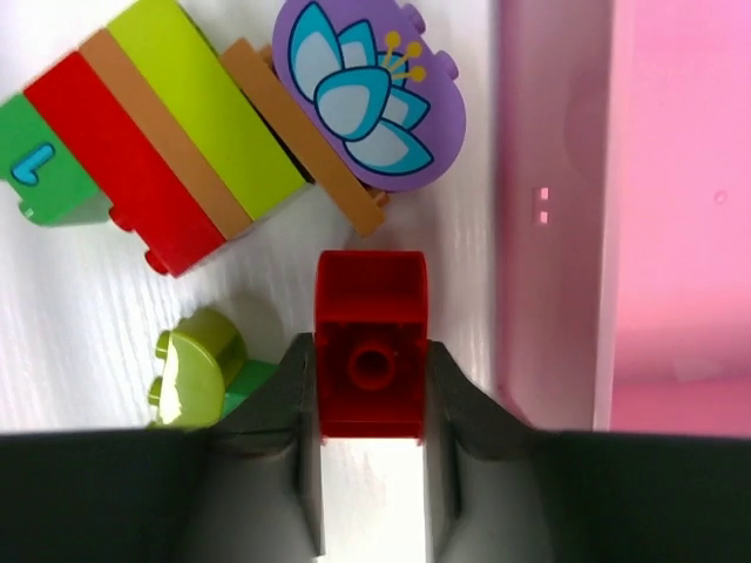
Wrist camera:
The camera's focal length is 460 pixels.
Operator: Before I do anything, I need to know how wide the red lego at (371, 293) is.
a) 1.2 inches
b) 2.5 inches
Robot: a)
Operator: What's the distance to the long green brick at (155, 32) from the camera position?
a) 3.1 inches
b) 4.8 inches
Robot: b)
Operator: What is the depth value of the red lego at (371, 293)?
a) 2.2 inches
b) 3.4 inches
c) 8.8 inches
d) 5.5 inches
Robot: d)
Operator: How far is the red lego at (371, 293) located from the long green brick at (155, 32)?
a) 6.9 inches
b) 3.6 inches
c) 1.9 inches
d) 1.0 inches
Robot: b)
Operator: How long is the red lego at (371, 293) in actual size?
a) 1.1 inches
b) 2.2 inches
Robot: b)
